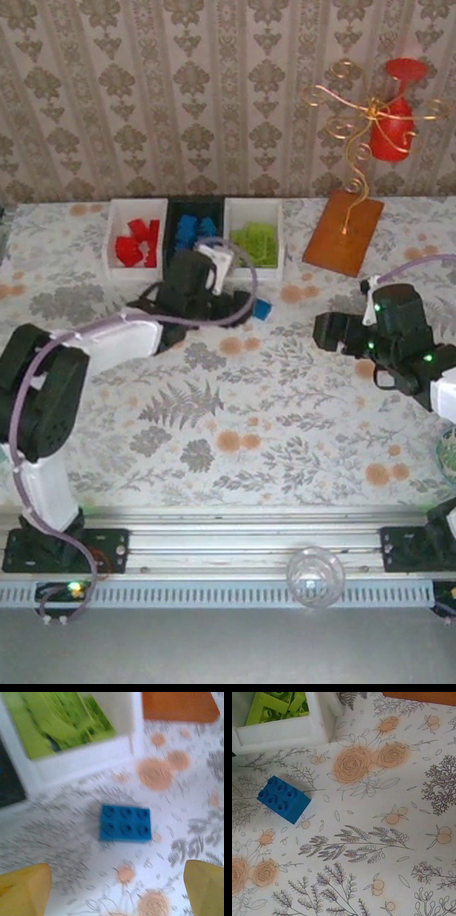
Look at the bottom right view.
### How wide does the hand have to open to take the blue brick at pixel [285, 799]?
about 32 millimeters

### What is the depth value of the blue brick at pixel [285, 799]?
about 278 millimeters

